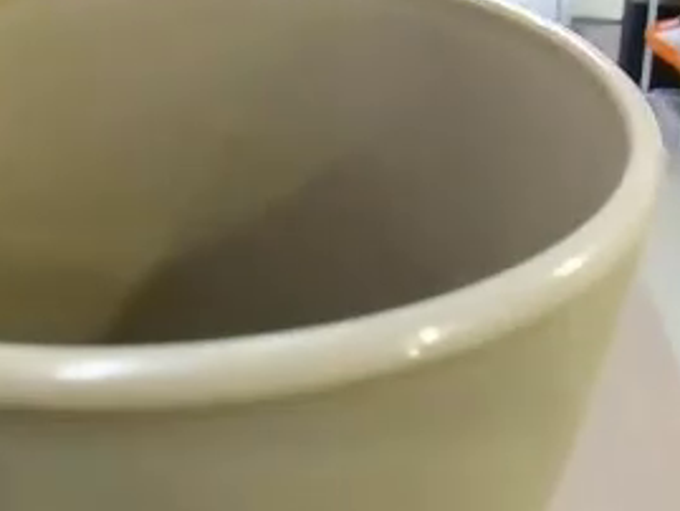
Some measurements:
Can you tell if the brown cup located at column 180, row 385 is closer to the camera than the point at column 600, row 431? yes
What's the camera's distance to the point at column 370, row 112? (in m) 0.115 m
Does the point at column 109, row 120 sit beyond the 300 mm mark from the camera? no
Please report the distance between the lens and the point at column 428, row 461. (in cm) 6.2 cm
